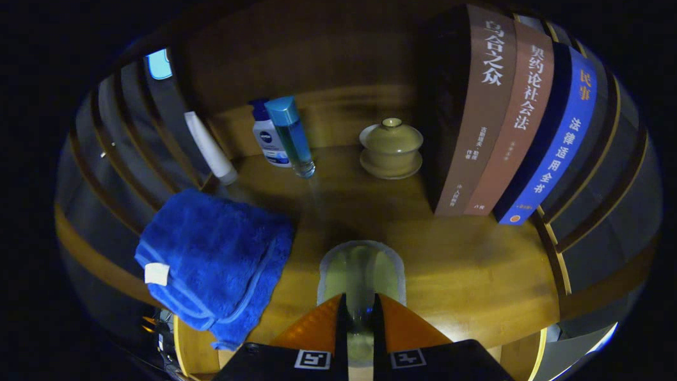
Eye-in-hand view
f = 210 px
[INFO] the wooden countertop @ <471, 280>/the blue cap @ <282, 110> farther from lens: blue cap
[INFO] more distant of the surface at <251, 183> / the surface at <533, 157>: surface at <251, 183>
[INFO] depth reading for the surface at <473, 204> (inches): 7.9
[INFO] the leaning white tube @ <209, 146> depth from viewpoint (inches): 11.4
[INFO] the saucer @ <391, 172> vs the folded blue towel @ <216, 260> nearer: folded blue towel
